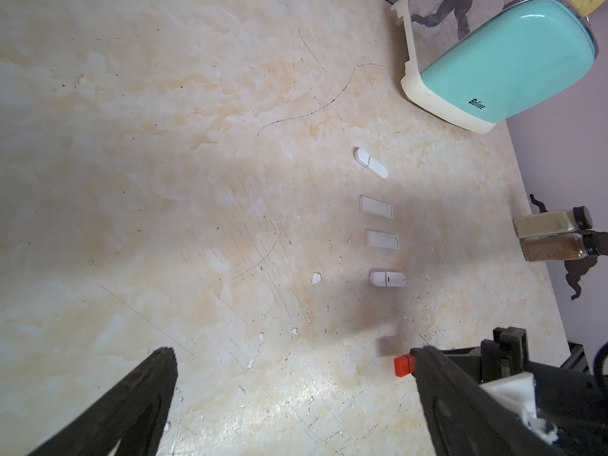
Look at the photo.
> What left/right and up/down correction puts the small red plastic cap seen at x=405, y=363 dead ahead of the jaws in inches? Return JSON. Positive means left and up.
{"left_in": -4.9, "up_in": -6.8}
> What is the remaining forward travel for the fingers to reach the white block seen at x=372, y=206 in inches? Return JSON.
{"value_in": 9.5}
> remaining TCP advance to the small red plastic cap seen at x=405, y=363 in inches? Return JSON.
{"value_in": 4.8}
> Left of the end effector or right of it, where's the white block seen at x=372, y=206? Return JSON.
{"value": "right"}
